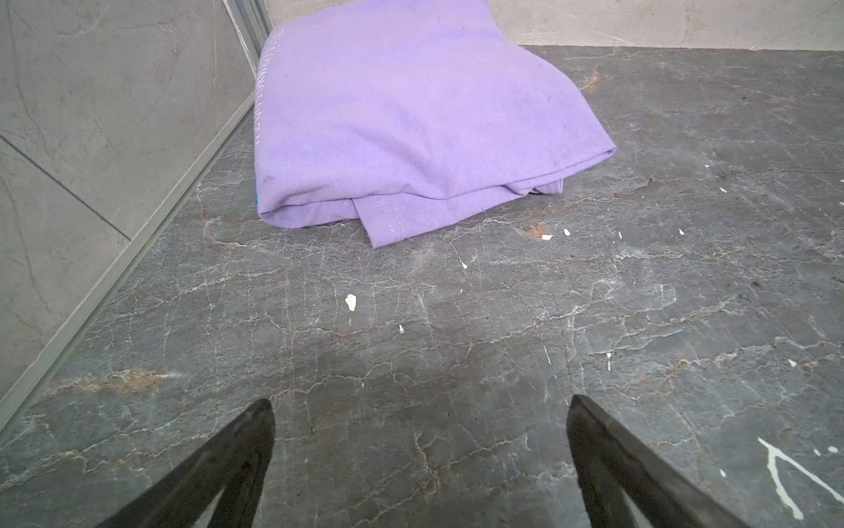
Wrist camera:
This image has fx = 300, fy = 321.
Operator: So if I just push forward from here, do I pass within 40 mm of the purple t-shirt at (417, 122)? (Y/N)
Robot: N
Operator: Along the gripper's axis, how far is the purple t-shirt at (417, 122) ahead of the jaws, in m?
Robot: 0.150 m
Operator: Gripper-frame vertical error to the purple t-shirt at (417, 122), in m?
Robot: up 0.072 m
